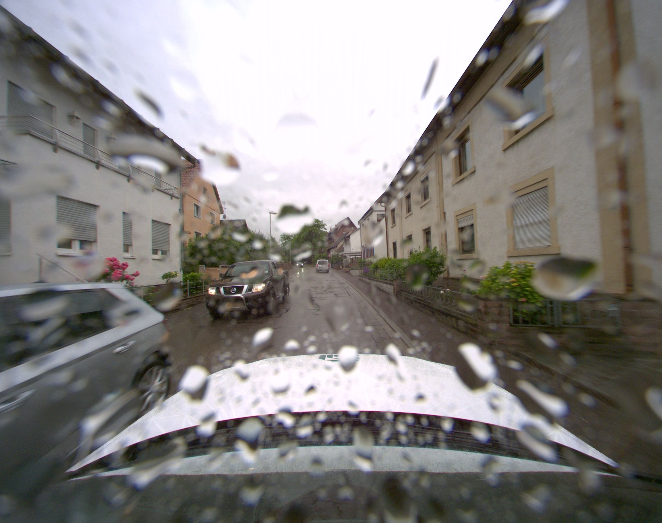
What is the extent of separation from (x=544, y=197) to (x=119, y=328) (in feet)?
23.7

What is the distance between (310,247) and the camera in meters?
78.4

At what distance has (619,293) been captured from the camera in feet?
12.2

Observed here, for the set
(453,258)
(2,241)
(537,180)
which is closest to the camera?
(537,180)

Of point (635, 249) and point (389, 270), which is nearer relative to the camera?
point (635, 249)

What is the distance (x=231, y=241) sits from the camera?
18.5 m

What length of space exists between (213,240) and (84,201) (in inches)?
438

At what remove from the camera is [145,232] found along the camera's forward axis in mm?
9082

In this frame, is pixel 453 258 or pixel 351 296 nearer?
pixel 453 258

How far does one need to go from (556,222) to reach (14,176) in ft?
38.8

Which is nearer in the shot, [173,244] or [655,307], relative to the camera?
[655,307]

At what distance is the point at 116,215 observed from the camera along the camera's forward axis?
786cm

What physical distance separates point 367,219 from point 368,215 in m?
1.60

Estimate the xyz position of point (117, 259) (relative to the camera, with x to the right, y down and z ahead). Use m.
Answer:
(-6.02, -0.02, 6.83)

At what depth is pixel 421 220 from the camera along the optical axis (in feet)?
40.8

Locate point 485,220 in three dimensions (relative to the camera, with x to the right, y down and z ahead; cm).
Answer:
(433, -112, 717)

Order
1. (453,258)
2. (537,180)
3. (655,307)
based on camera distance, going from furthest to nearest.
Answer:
(453,258)
(537,180)
(655,307)

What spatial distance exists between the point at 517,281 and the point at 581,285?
1290mm

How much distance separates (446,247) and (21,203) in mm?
12252

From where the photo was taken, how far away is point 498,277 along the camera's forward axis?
4355 millimetres

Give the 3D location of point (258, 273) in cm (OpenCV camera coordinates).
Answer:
(-244, 42, 785)

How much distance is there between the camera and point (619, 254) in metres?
3.68

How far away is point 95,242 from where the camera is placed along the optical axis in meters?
7.24
